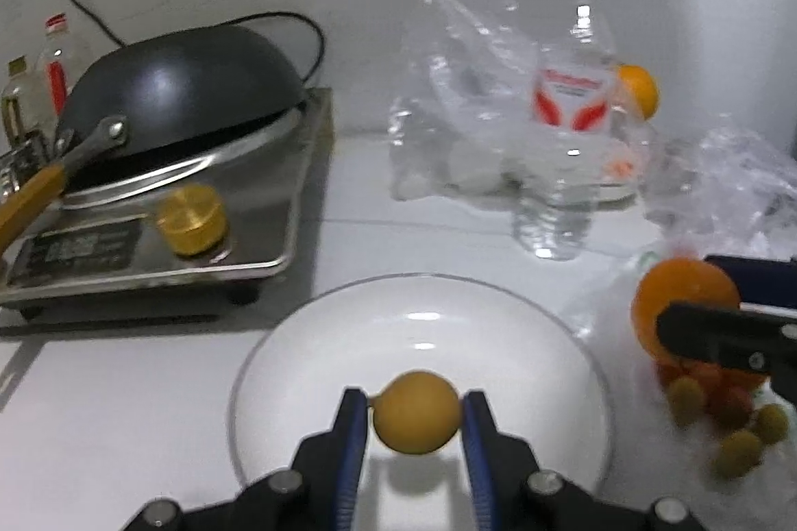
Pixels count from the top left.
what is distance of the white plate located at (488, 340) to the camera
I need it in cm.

24.0

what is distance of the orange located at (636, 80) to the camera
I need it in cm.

46.0

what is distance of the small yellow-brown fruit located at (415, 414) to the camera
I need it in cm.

10.8

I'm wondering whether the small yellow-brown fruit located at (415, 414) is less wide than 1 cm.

no

